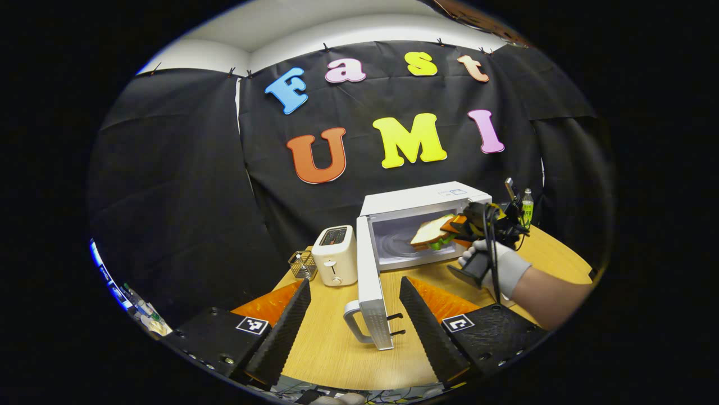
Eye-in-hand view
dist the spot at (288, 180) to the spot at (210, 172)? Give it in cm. 40.3
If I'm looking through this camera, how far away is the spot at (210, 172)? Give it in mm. 579
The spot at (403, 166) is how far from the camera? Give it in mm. 841
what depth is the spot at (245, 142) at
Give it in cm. 76.8
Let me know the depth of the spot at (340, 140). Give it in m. 0.820
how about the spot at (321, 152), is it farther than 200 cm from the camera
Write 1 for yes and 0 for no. 0
